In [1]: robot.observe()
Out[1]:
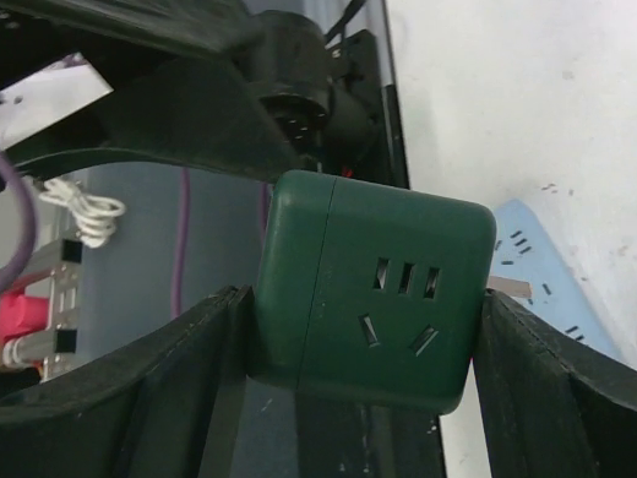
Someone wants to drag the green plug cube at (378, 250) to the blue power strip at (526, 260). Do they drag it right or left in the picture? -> right
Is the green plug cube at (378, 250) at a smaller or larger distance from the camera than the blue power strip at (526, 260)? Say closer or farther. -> closer
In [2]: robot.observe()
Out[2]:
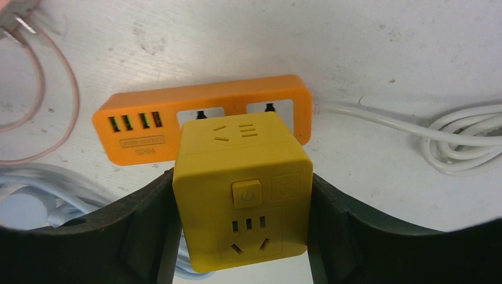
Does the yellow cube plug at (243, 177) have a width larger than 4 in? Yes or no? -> No.
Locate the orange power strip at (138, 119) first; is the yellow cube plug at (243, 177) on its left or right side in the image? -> right
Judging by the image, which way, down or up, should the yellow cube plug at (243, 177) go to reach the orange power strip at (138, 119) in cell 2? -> up
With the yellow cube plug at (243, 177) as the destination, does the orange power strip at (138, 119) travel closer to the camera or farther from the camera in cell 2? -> closer
